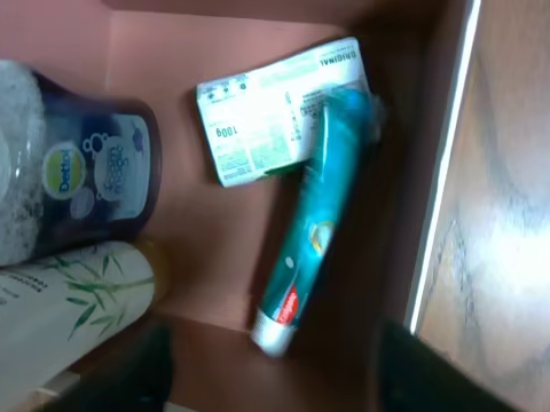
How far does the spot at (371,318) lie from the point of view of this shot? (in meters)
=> About 0.212 m.
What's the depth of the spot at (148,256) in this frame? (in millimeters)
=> Maybe 212 mm.
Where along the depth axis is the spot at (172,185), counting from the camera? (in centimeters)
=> Roughly 23.1 cm from the viewpoint.
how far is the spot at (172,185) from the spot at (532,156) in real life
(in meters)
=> Somewhere around 0.200 m.
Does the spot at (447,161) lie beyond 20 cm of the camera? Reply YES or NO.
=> NO
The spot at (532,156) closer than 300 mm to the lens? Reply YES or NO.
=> YES
